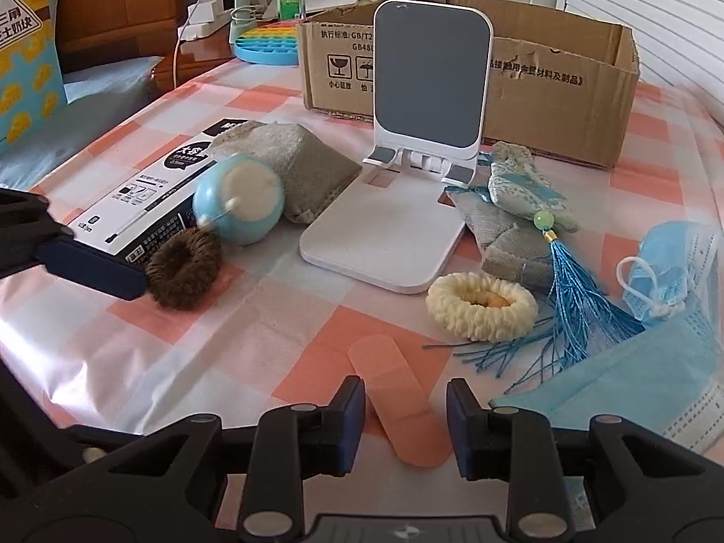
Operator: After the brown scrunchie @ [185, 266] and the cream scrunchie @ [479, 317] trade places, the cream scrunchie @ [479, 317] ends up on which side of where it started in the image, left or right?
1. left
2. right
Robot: 1
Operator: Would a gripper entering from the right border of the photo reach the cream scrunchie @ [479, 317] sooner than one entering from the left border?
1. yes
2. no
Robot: 1
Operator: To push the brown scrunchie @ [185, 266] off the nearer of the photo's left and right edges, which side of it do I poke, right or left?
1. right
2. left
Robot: 1
